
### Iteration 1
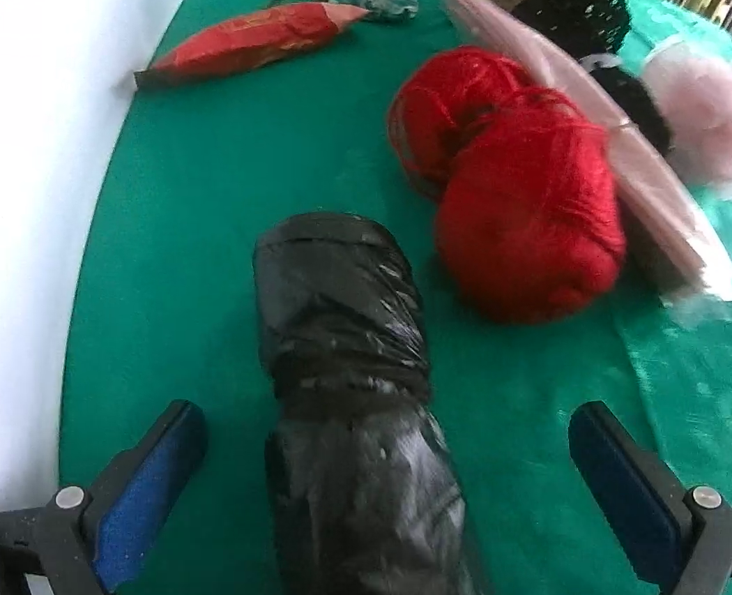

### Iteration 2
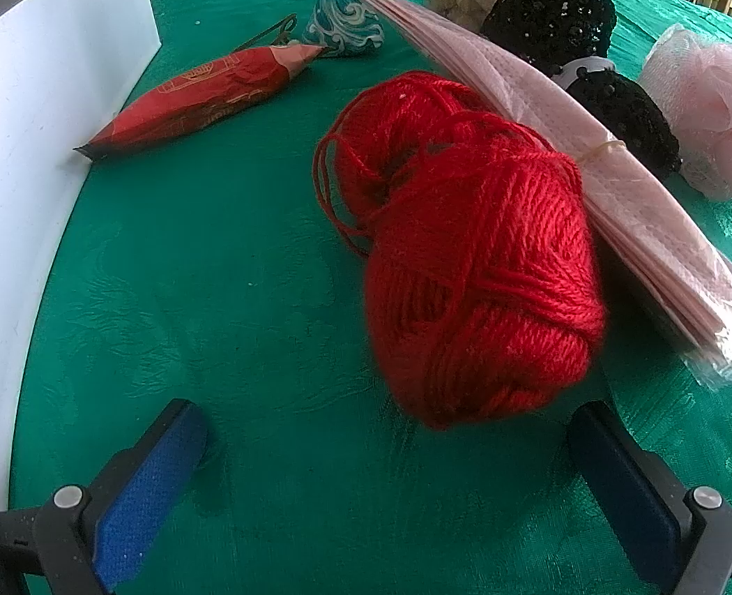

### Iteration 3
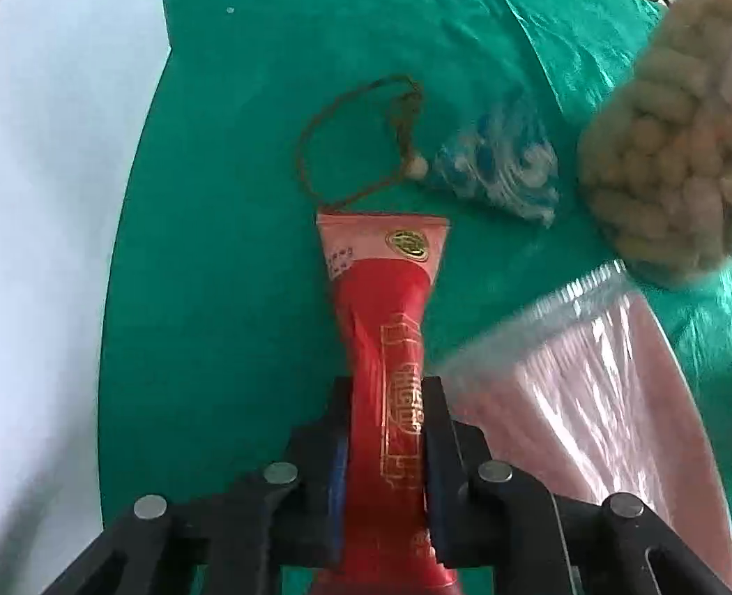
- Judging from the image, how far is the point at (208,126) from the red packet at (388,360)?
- ~13.5 cm
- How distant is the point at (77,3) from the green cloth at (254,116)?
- ~9.9 cm
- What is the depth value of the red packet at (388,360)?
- ~10.9 cm
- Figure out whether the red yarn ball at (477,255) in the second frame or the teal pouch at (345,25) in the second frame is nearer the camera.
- the red yarn ball
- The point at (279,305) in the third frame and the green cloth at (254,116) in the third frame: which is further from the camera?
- the green cloth at (254,116) in the third frame
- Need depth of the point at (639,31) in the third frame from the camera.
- ~27.9 cm
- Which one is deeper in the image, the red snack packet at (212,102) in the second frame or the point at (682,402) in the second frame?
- the red snack packet at (212,102) in the second frame
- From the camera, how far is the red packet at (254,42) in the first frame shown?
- ~19.4 cm
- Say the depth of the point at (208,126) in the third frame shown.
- ~17.2 cm
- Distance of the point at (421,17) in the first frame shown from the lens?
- ~25.9 cm
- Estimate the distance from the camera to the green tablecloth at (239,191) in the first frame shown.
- ~16.7 cm
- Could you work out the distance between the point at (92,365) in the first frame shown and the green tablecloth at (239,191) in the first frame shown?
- ~9.0 cm
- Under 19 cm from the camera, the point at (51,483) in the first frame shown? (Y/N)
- Y
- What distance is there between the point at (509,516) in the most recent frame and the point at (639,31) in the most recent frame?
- ~42.0 cm
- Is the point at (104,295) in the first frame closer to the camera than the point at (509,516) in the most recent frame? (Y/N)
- N
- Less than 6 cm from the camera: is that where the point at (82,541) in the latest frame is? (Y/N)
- N
